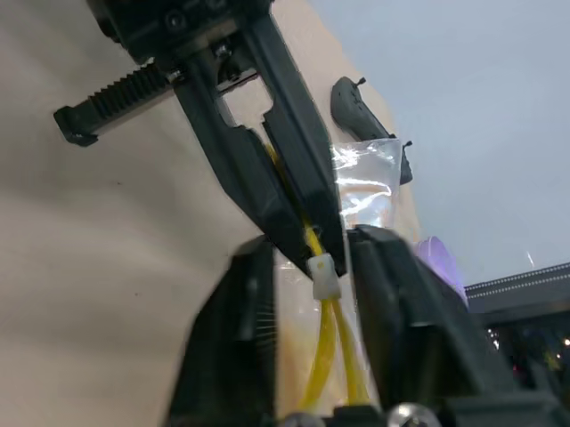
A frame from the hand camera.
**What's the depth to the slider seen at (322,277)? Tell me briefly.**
About 100 millimeters from the camera.

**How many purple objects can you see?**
There is one purple object.

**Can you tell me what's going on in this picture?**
A black robotic gripper is at the white slider of a clear plastic bag with a yellow zip strip, above a beige surface, with the dark fingers of the camera's own gripper in the foreground.

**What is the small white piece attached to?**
The bag's yellow zip strip

